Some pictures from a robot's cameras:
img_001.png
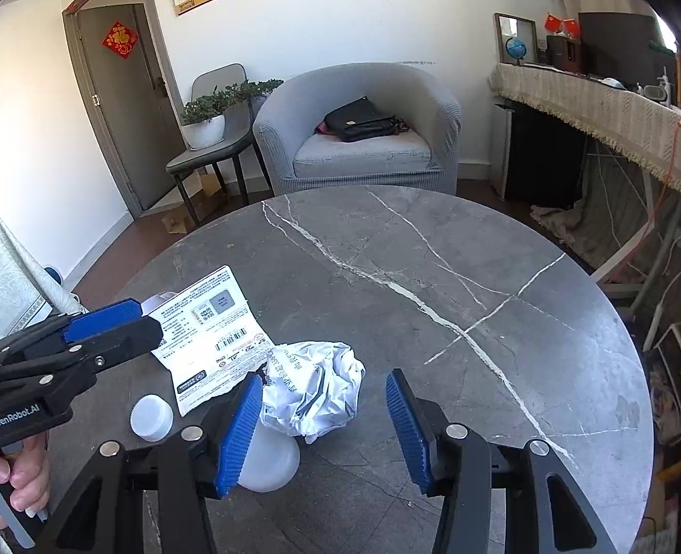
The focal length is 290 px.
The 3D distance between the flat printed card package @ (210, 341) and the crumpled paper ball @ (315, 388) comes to 0.101 m.
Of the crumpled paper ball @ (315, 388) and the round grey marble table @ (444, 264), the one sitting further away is the round grey marble table.
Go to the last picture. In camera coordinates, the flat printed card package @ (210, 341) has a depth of 0.186 m.
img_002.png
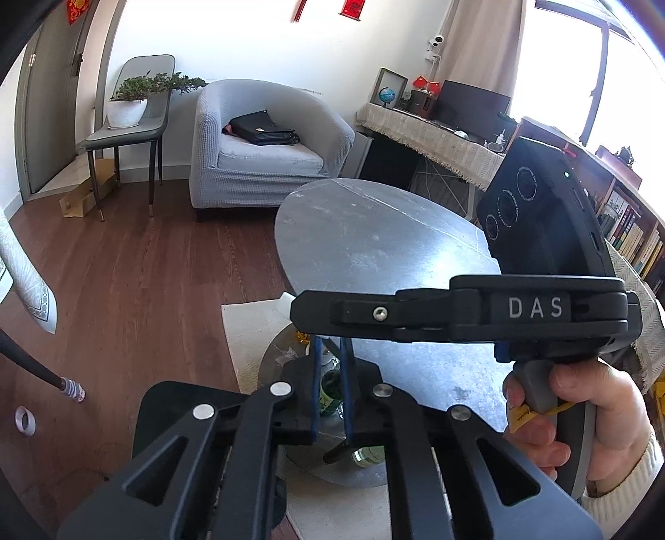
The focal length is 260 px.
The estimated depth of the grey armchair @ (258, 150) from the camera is 0.958 m.
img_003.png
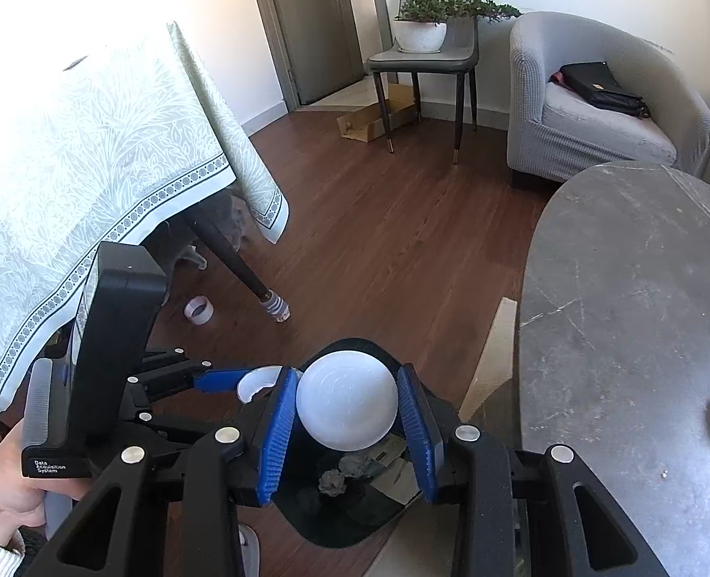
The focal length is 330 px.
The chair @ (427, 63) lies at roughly 0.944 m from the camera.
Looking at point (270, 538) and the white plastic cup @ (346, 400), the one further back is point (270, 538).
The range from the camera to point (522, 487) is 0.064 m.
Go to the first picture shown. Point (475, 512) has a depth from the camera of 0.042 m.
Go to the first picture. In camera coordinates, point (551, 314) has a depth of 0.167 m.
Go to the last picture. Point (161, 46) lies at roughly 0.287 m from the camera.
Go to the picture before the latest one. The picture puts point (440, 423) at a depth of 0.065 m.
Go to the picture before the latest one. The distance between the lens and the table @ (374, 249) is 0.284 m.
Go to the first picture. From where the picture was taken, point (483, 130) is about 1.316 m away.
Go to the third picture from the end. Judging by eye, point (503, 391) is 0.136 m from the camera.
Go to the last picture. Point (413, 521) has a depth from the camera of 0.460 m.
